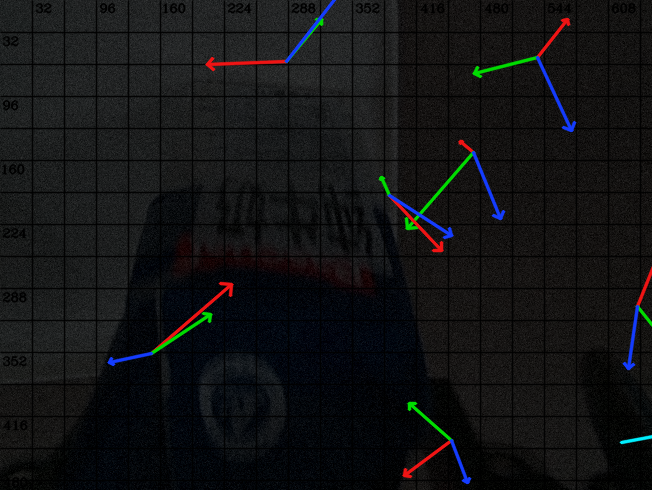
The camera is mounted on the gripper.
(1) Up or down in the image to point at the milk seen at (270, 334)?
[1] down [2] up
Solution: [2]
